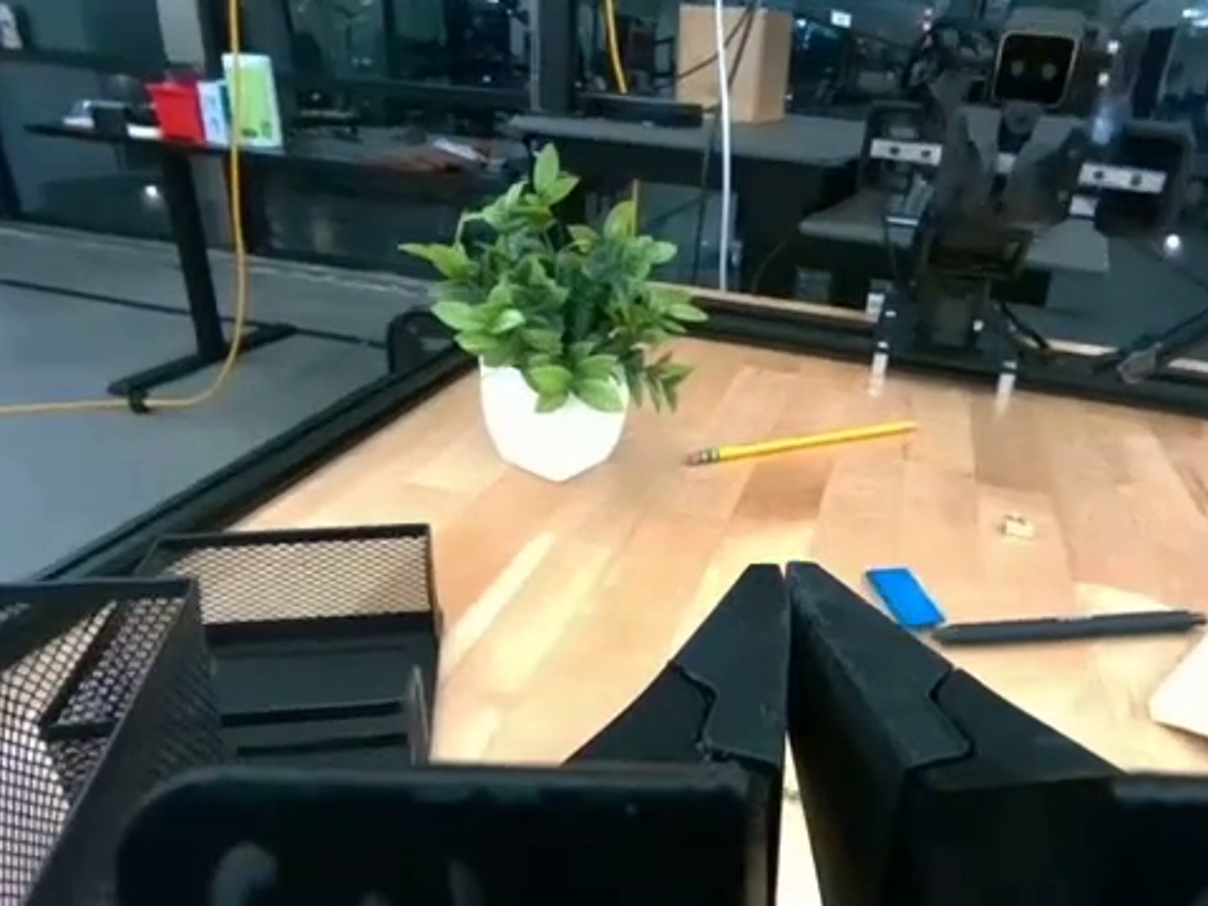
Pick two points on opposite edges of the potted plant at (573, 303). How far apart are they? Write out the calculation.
Actual span ≈ 12.9 cm
Edge pixels: (482, 368), (664, 241)
Apparent span = sqrt((664 - 482)^2 + (368 - 241)^2) = 222 px
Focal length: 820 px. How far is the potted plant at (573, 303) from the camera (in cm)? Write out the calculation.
Distance = focal length * actual span / apparent span = 820 * 12.9 / 222 = 47.6 cm
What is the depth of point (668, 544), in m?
0.441
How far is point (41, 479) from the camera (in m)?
2.133
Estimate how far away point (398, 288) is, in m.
3.775
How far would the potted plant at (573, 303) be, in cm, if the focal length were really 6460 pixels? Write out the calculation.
Distance = focal length * actual span / apparent span = 6460 * 12.9 / 222 = 375.4 cm
